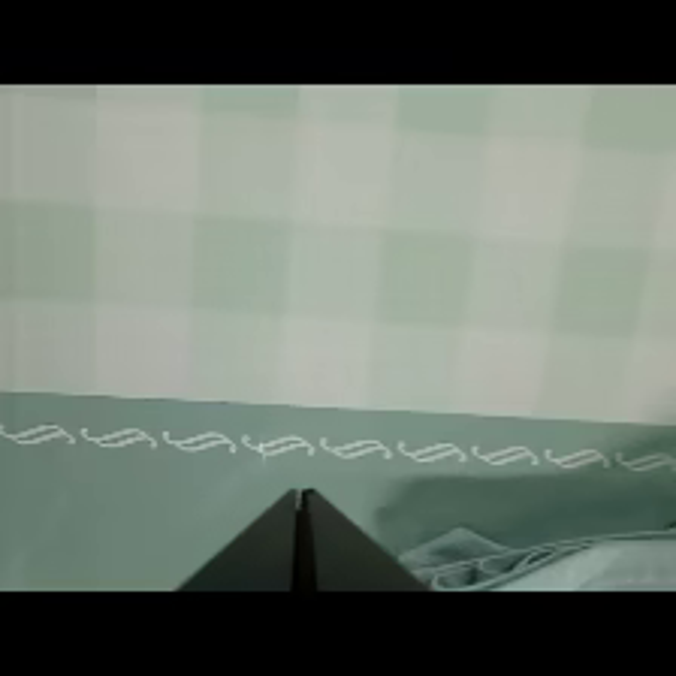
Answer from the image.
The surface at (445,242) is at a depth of 310 mm.
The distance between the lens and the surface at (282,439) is 325 mm.
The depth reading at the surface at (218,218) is 299 mm.
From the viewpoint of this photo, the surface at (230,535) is 333 mm away.
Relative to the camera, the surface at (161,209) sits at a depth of 296 mm.
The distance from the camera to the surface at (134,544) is 330 mm.
